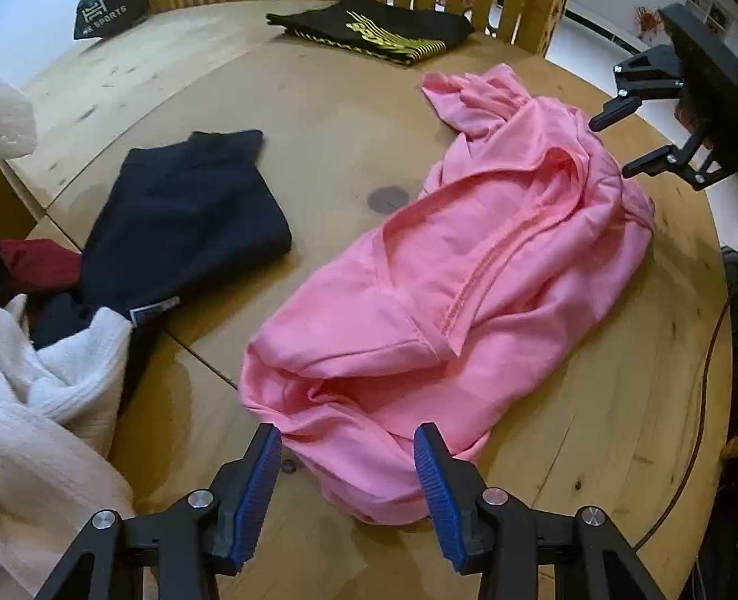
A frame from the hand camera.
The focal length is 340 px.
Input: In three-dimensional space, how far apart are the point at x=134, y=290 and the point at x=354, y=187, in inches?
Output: approx. 6.7 inches
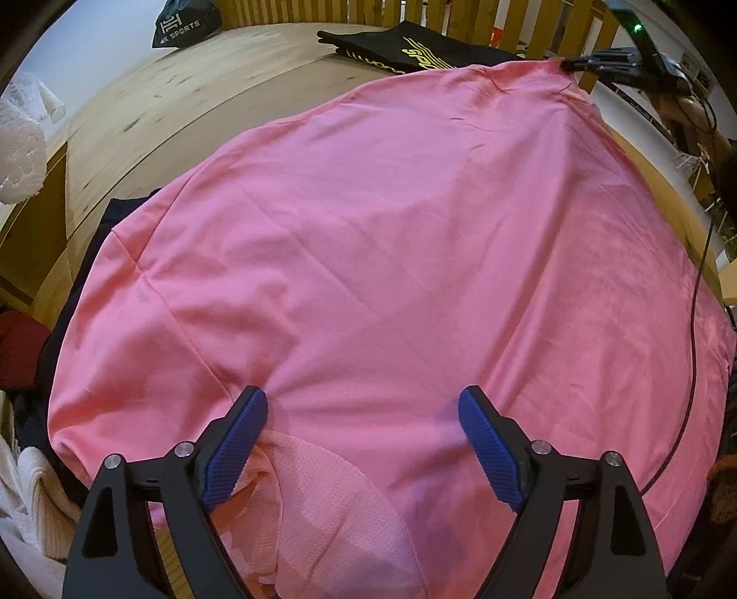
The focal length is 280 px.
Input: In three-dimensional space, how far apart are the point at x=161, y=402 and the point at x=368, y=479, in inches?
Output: approx. 4.0 inches
